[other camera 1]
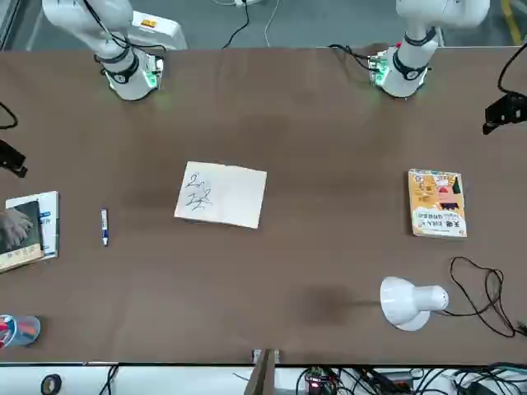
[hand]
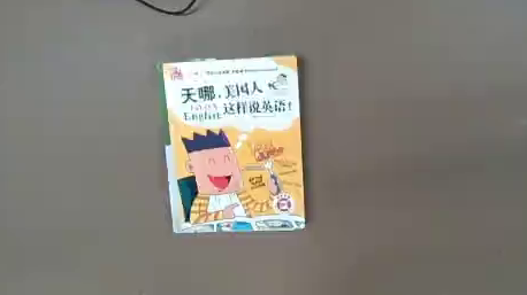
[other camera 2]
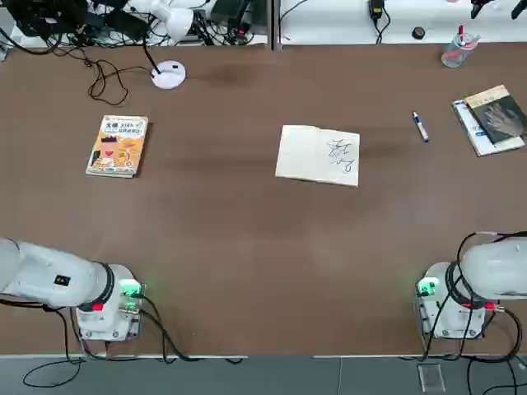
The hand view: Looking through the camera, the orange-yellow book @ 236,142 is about 60 cm away.
